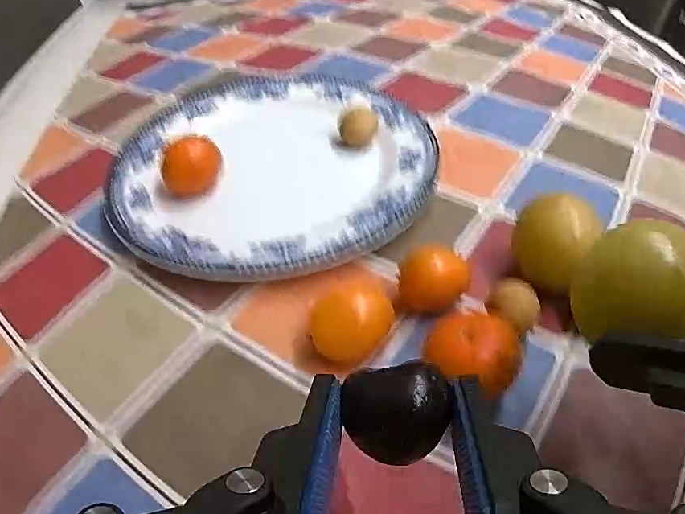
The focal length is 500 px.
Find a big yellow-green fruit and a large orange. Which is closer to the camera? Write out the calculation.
Big yellow-green fruit: pixel (644, 278), depth ≈ 13.7 cm
Large orange: pixel (465, 343), depth ≈ 18.8 cm
Comparison: 13.7 < 18.8
Answer: big yellow-green fruit
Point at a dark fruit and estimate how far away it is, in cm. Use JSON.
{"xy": [394, 413], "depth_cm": 11.2}
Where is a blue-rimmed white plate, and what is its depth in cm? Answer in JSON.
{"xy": [296, 202], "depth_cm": 29.1}
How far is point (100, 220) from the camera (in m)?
0.278
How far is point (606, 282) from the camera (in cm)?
14.5
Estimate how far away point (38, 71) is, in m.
0.466
